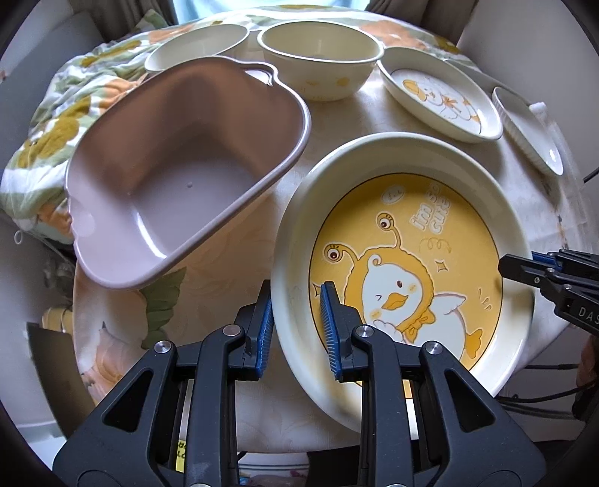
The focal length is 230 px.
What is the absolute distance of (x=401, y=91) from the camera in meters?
0.184

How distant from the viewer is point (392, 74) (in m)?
0.234

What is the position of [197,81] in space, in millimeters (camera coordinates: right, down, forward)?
(-86, -125, 149)

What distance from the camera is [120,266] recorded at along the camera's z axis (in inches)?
4.01

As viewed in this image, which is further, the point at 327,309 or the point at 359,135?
the point at 359,135

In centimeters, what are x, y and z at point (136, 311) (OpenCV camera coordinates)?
(-11.9, 5.9, 12.9)

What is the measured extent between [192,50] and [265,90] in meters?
0.178

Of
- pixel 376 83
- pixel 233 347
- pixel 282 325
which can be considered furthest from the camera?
pixel 376 83

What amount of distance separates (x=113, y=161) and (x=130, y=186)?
2.8cm

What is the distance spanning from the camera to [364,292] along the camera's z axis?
13.8 centimetres

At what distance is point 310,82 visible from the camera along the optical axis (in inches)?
6.70

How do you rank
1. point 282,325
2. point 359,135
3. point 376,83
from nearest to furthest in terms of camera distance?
point 282,325 → point 359,135 → point 376,83

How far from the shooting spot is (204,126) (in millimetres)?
180

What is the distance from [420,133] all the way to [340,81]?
0.336 ft

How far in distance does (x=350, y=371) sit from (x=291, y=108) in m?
0.135

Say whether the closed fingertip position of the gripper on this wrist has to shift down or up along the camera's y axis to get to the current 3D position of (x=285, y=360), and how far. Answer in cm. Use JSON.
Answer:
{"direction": "down", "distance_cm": 4.6}

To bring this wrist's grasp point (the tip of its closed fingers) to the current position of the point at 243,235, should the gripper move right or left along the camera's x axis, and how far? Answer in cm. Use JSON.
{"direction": "left", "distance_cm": 3.8}

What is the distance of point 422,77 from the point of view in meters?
0.240

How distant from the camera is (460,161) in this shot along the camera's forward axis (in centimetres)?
14.4

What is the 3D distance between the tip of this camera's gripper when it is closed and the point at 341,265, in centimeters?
3.2

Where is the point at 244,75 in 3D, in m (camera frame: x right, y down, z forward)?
(-0.040, -0.112, 0.136)

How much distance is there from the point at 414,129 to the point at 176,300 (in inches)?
10.46

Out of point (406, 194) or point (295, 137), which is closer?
point (295, 137)

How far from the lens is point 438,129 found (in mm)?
192

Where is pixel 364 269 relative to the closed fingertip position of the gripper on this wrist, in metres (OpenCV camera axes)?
(0.042, -0.010, 0.013)

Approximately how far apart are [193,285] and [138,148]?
0.128m

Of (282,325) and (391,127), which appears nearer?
(282,325)
